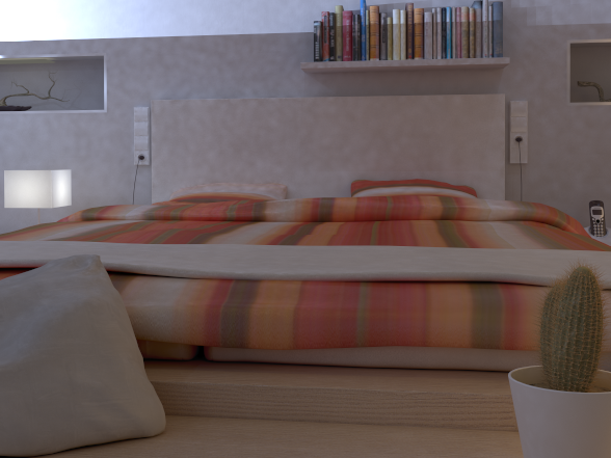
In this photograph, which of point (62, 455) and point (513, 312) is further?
point (513, 312)

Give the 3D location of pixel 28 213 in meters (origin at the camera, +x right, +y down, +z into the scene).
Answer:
(-1.40, -0.08, 4.58)

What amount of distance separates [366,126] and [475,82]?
55 cm

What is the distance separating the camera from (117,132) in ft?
14.8

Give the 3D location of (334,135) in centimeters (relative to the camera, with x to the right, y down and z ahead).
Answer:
(13, -44, 431)

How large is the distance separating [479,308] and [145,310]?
542 millimetres

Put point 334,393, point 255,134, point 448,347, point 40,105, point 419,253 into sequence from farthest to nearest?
1. point 40,105
2. point 255,134
3. point 419,253
4. point 448,347
5. point 334,393

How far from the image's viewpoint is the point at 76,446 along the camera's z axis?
4.14ft

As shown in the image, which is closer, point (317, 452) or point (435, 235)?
point (317, 452)

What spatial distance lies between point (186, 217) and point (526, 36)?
1.92m

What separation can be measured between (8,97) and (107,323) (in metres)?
3.66

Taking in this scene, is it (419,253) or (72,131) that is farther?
(72,131)

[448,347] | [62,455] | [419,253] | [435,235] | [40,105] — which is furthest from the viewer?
[40,105]

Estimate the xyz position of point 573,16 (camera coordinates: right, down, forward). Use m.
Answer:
(1.21, -0.97, 4.28)

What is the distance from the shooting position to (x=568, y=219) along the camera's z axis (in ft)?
11.0

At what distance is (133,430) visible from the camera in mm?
1308

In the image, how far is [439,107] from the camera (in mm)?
4261

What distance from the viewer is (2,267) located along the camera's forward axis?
1.71 m

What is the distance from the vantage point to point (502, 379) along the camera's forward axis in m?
1.50

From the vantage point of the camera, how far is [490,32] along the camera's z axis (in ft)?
13.5

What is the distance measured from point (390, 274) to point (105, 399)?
0.56 meters

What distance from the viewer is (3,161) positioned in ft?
15.0

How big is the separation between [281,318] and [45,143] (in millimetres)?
3341
